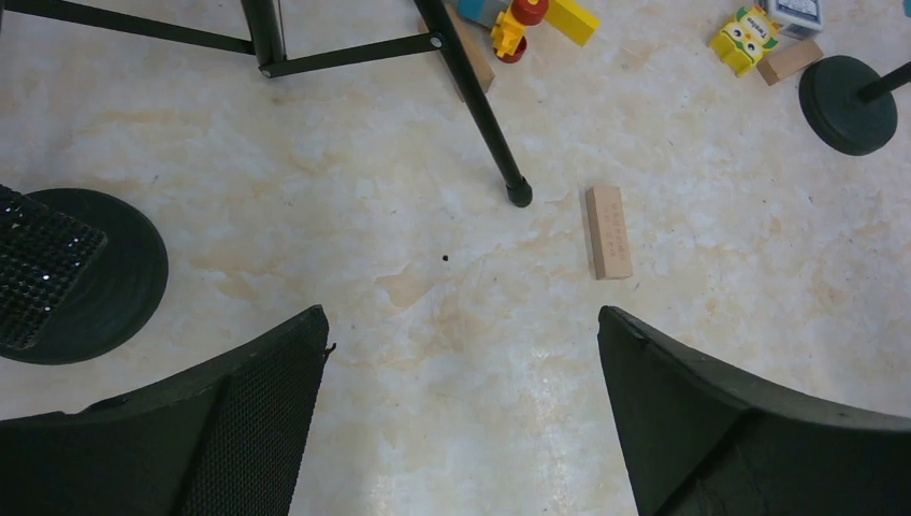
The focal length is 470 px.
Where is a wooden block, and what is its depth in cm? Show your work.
Pixel: (602, 198)
Opposite edges: (602, 186), (615, 279)
Size in pixels = √((615 − 602)² + (279 − 186)²) = 94 px
Physical size ≈ 7.7 cm
Depth = focal length × physical size / size in pixels = 470 × 7.7 / 94 = 38.5 cm
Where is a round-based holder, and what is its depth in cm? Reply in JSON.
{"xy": [852, 118], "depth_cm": 46.4}
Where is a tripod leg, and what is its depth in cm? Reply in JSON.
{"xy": [440, 26], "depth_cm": 23.4}
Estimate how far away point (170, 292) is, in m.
0.301
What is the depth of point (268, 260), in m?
0.319
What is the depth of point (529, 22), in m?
0.352
